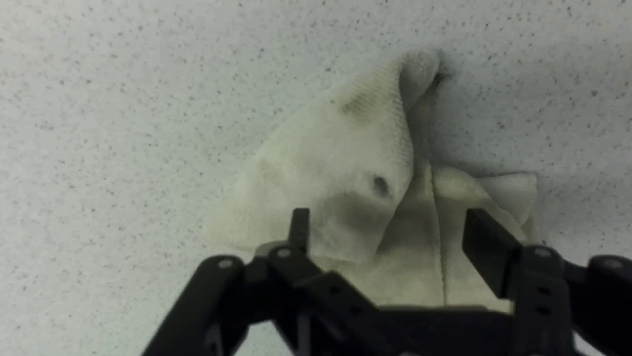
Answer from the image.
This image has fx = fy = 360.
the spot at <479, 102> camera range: 20 centimetres
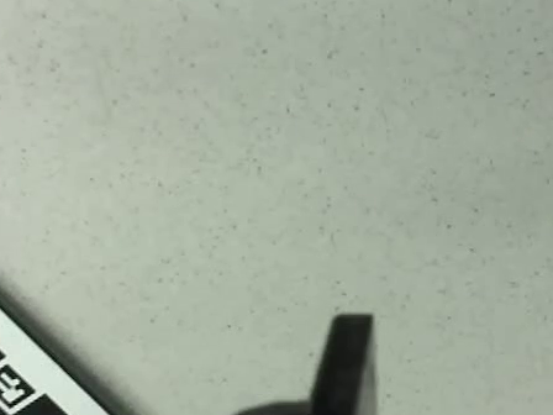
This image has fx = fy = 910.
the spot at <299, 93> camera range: 46 centimetres
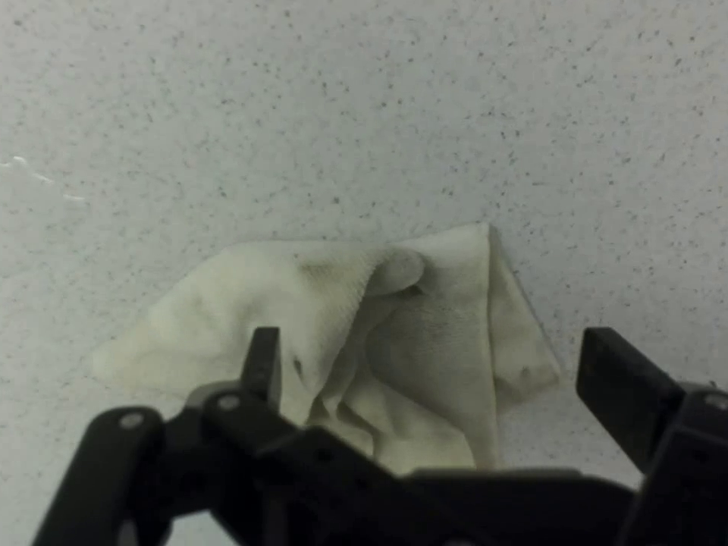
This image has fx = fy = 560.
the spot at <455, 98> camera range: 23 centimetres
